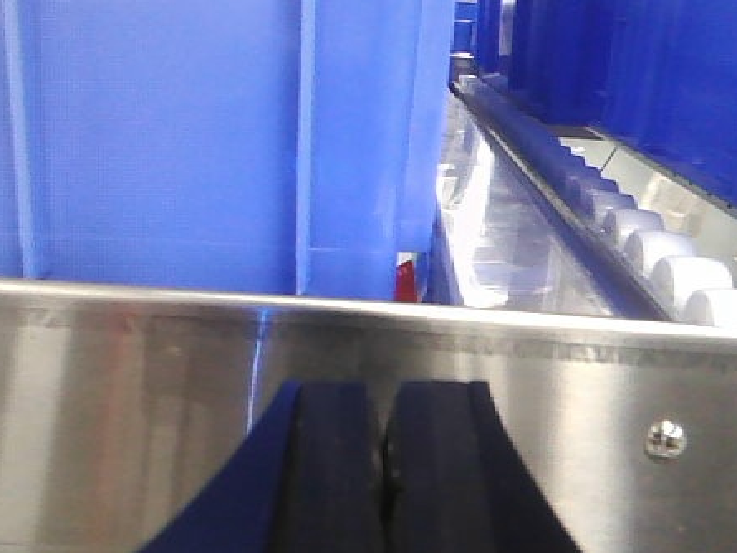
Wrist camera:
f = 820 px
Depth reading at the spot at 186,326 (cm)? ~20.5 cm
Depth of the spot at 186,45 minus depth of the spot at 409,545 (cm)? ~12.7 cm
Say which is nearer to the lens: the spot at 534,348 or the spot at 565,163. the spot at 534,348
What's the camera's distance to the spot at 110,427 (cm)? ~21.1 cm
From where this photo was taken, how far away is the spot at 27,91 (cm)? ~20.5 cm
